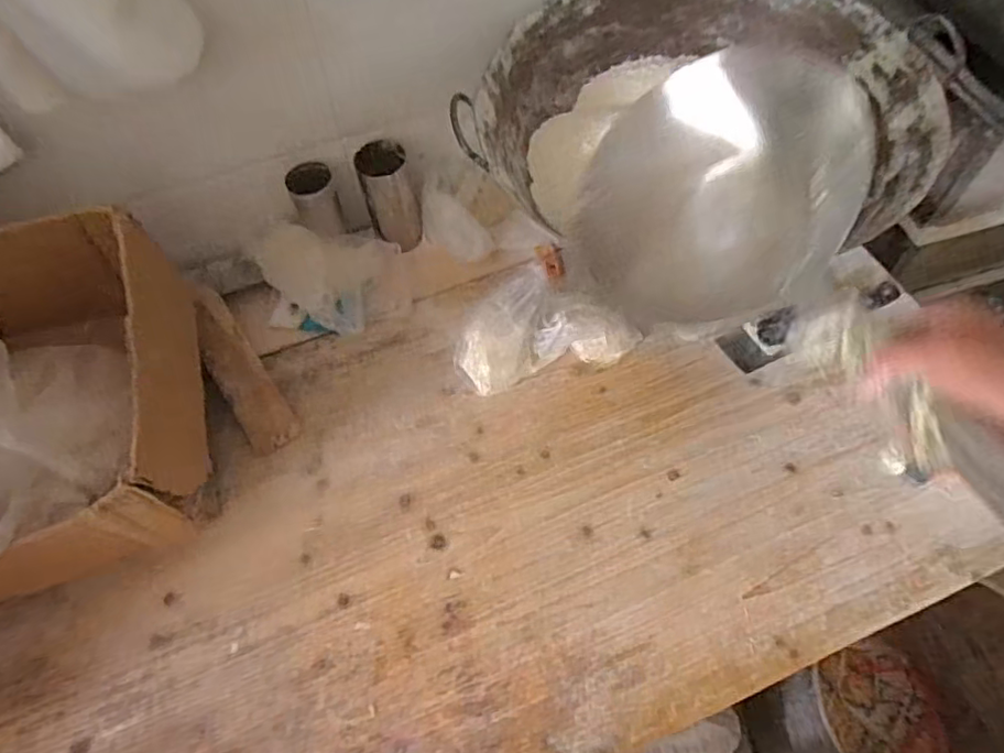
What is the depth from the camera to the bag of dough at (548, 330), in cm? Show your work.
Opposite edges: (477, 394), (597, 304)
True size across the line of sight ≈ 20.0 cm
Apparent size = √((597 - 477)² + (394 - 304)²) = 150 px
Focal length ≈ 660 px
Depth = focal length · true size / apparent size = 660 · 20.0 / 150 = 88.0 cm
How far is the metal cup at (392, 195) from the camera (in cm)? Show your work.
Opposite edges: (373, 140), (407, 251)
True size across the line of sight ≈ 16.8 cm
Apparent size = √((407 - 373)² + (251 - 140)²) = 116 px
Depth = focal length · true size / apparent size = 660 · 16.8 / 116 = 95.6 cm
